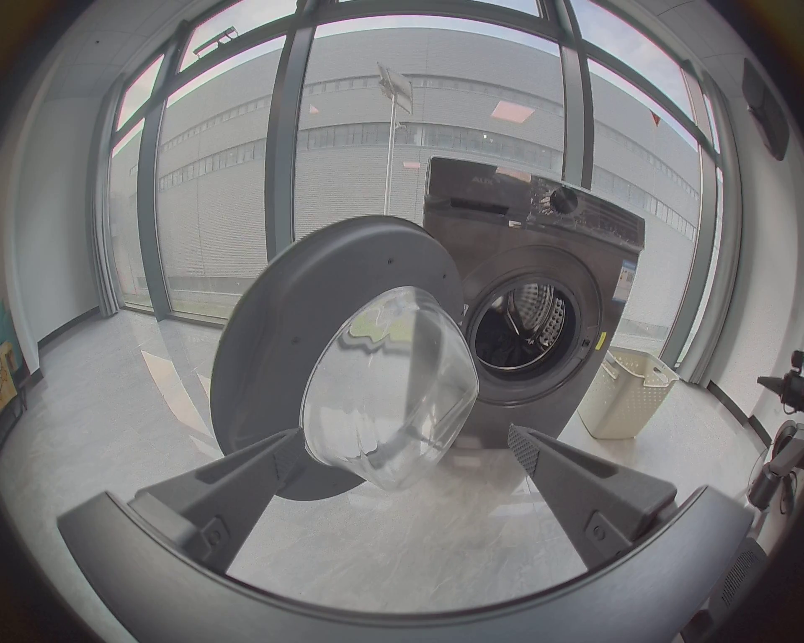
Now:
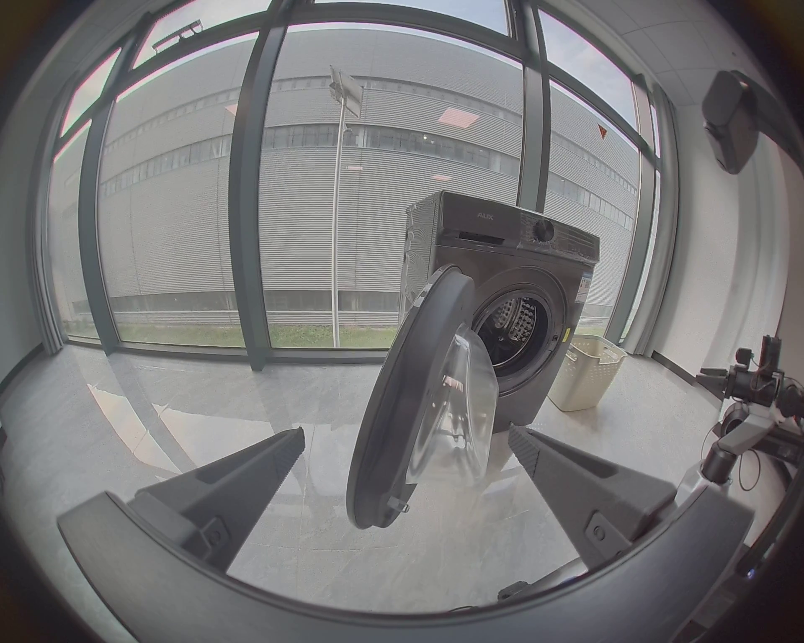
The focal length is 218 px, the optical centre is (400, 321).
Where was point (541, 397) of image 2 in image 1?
[566, 414]
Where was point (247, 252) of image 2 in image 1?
[281, 236]
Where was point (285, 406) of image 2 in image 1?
hidden
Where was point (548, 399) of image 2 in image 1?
[578, 420]
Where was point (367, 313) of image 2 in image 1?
hidden
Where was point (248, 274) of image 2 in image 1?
hidden
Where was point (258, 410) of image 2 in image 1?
hidden
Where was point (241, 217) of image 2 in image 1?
[276, 204]
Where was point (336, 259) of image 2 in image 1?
hidden
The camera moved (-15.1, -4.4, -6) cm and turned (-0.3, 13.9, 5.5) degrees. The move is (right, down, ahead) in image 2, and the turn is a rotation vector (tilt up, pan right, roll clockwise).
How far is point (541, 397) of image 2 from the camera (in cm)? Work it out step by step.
Same point in image 1: (566, 414)
Lens distortion: too large to triangulate
Depth: about 76.4 cm
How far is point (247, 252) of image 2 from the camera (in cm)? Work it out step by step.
Same point in image 1: (281, 236)
Lens distortion: too large to triangulate
Depth: about 85.7 cm
